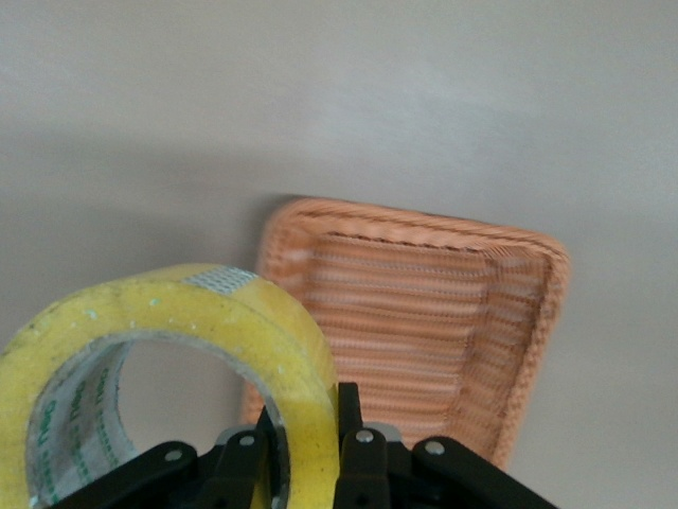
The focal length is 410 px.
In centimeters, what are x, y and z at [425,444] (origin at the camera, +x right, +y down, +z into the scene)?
(2.3, 5.1, 11.1)

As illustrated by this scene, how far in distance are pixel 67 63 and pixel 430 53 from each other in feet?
0.906

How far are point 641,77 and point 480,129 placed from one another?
0.142m

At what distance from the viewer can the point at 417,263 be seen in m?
0.364

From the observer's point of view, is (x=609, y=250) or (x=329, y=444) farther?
(x=609, y=250)

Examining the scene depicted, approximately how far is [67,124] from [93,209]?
0.067 metres

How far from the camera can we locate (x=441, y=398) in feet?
1.328

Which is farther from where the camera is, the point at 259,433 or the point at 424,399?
the point at 424,399

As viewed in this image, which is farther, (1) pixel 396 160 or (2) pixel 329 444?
(1) pixel 396 160

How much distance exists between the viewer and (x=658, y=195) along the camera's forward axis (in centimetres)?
37.1

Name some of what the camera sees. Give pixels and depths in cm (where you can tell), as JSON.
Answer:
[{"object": "tape", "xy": [181, 350]}, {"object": "basket", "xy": [424, 318], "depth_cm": 38.0}]

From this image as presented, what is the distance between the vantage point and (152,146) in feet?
1.061

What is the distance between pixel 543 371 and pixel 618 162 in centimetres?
21.0

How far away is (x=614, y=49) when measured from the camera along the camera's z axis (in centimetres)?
33.3

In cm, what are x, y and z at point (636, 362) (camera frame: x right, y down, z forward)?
(30.4, 10.9, 41.8)

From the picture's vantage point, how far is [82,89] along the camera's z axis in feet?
1.012

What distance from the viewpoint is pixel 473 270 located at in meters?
0.371

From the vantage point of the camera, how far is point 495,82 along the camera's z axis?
33.2 centimetres
